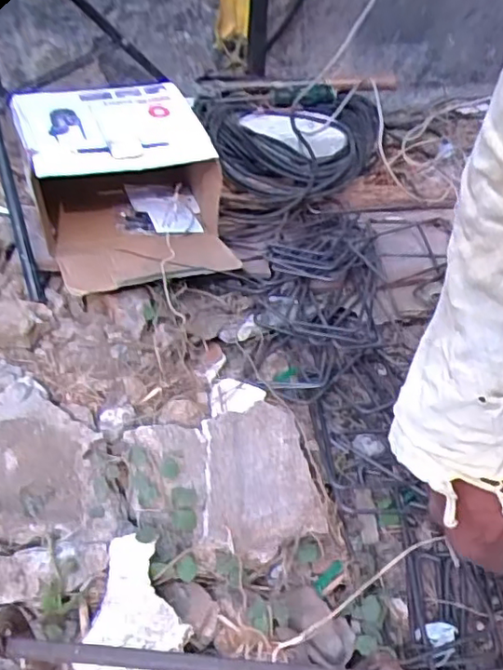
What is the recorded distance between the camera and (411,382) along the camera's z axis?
0.377 metres

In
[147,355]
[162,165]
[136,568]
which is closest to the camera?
[136,568]

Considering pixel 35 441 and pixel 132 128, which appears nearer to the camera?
pixel 35 441

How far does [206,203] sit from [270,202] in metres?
0.116

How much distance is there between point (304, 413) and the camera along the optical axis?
0.650 metres

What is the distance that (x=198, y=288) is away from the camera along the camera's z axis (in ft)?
2.569

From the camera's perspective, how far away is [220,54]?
3.511 feet

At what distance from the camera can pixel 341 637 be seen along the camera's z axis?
47.9 cm

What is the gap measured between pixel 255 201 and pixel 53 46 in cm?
44.0

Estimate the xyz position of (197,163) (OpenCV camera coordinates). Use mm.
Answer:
(-68, -215, 775)

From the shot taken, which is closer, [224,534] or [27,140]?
[224,534]

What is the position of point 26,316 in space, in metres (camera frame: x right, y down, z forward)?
(-0.254, -0.020, 0.702)

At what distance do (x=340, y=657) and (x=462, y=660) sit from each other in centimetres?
10.0

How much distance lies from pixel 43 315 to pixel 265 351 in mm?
268

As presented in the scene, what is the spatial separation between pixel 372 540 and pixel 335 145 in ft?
2.095

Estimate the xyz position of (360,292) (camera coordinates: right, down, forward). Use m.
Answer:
(0.149, -0.057, 0.831)

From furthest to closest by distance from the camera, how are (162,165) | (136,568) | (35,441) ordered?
(162,165), (35,441), (136,568)

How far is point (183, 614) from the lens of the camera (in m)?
0.493

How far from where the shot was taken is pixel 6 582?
0.482 meters

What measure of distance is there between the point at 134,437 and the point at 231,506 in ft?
0.359

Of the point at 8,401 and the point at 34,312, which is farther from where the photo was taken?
the point at 34,312

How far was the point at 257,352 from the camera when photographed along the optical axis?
2.519 ft

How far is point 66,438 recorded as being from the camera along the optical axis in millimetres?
570
